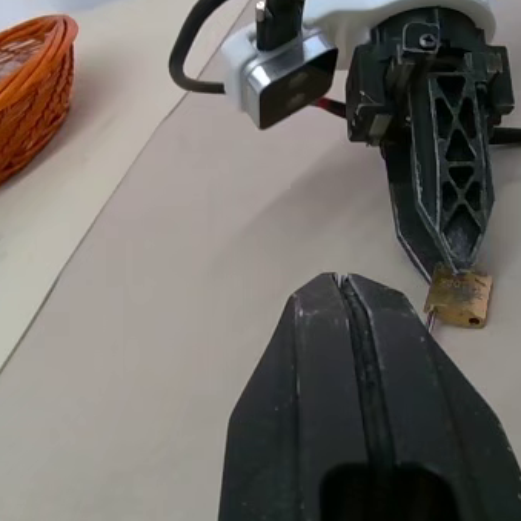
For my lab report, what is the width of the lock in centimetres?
2.2 centimetres
